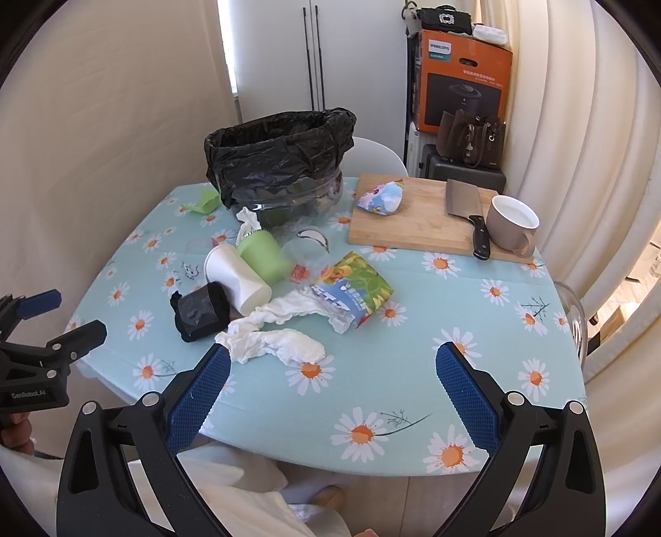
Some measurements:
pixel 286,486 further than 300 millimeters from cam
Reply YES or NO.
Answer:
YES.
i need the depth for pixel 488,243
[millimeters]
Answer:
360 millimeters.
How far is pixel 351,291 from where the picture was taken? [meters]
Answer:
0.311 meters.
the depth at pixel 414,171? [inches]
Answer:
48.8 inches.
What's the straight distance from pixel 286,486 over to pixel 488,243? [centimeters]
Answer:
98.9 centimeters.
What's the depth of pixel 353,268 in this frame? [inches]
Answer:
13.8 inches.
